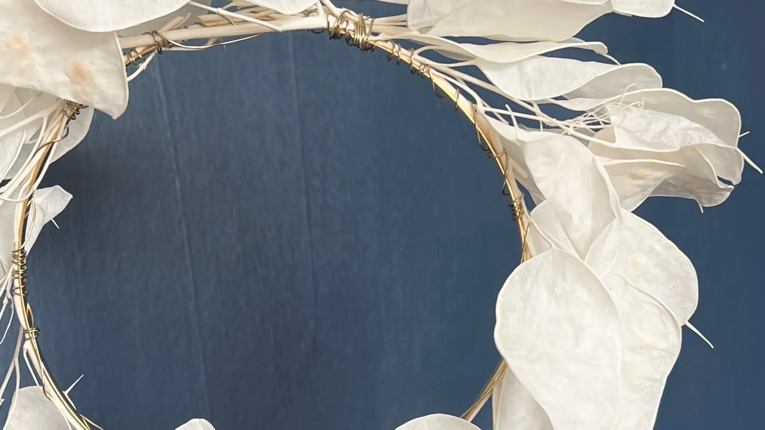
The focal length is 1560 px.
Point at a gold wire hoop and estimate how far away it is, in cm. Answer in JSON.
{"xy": [213, 39], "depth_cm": 37.3}
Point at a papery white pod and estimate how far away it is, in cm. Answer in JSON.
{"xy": [15, 14], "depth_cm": 32.0}
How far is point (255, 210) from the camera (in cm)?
49.9
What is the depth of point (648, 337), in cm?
35.8
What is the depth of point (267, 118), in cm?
49.8
